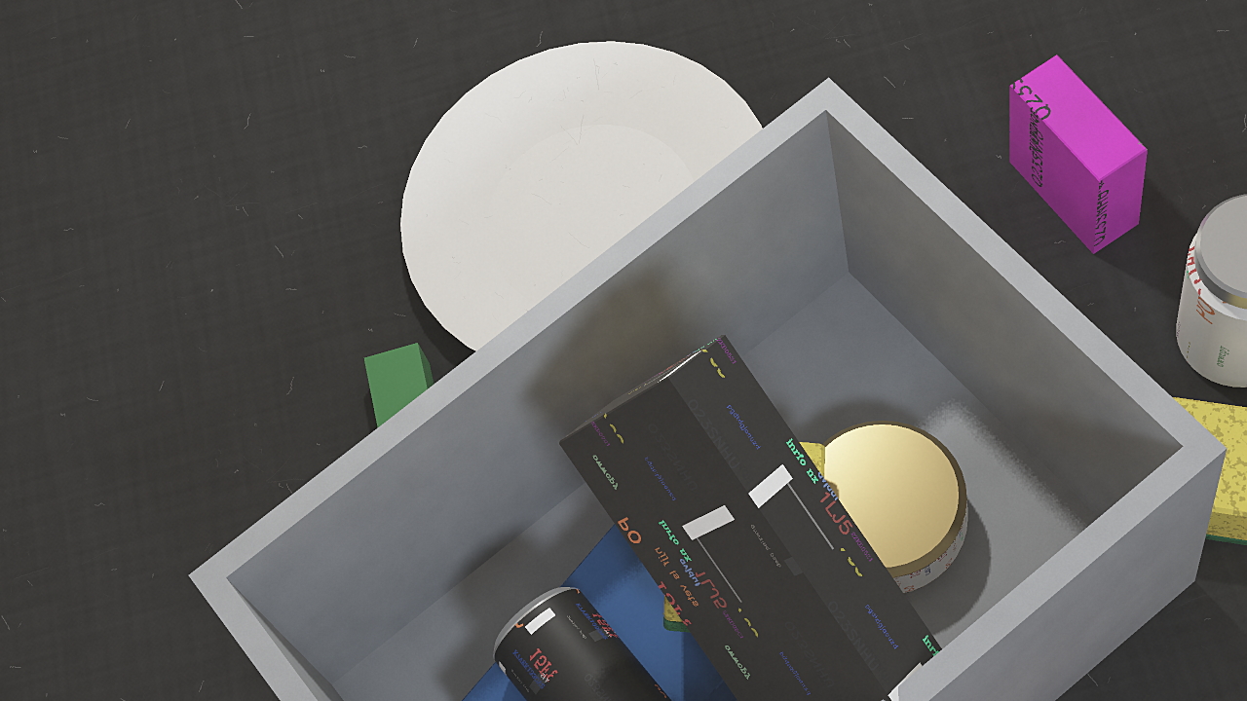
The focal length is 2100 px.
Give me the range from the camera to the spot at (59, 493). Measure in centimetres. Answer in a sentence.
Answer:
The spot at (59, 493) lies at roughly 117.2 cm from the camera.
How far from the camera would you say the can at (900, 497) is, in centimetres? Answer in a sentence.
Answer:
The can at (900, 497) lies at roughly 105.0 cm from the camera.
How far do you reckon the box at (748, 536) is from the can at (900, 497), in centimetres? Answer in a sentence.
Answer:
The actual distance between the box at (748, 536) and the can at (900, 497) is close to 19.2 cm.
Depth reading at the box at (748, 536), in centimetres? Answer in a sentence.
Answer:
The estimated depth of the box at (748, 536) from the camera is 87.8 cm.
